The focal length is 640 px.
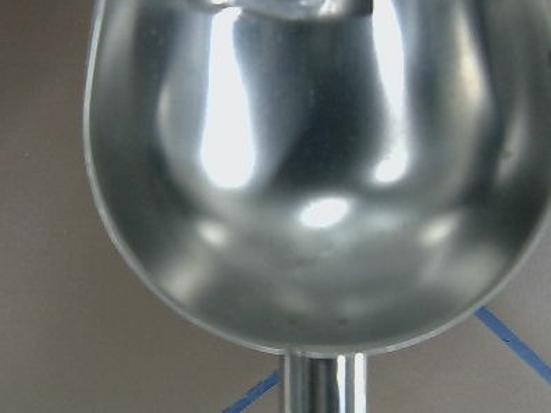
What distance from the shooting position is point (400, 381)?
48.5 centimetres

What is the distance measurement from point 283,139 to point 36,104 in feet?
0.769

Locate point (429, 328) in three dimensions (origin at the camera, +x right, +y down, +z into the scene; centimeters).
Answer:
(3.0, 2.4, 12.8)

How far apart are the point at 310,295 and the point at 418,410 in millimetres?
422

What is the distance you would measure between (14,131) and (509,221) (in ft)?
0.886

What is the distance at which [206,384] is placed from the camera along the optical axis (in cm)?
45.2

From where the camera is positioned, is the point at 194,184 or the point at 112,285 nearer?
the point at 194,184

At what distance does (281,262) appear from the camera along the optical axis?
12.5cm

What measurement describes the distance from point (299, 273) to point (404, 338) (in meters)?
0.024

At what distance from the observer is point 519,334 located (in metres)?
0.480

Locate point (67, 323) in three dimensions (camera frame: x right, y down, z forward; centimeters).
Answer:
(-13.0, 7.3, 40.2)

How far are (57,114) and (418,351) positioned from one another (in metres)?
0.299

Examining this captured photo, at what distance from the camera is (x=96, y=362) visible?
1.389 ft

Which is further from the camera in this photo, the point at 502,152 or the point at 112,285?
the point at 112,285

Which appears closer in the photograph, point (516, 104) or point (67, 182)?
point (516, 104)

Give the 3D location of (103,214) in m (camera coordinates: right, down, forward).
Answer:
(-0.036, 0.002, 0.136)

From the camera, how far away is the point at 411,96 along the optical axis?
0.133m

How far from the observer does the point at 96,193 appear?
0.446 ft

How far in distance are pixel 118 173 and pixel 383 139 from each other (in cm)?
5.5

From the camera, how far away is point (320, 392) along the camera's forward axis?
0.373 feet

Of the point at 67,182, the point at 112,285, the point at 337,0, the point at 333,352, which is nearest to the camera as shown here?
the point at 333,352

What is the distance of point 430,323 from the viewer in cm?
12.8

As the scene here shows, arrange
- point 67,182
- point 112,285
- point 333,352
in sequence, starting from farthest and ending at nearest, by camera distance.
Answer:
1. point 112,285
2. point 67,182
3. point 333,352
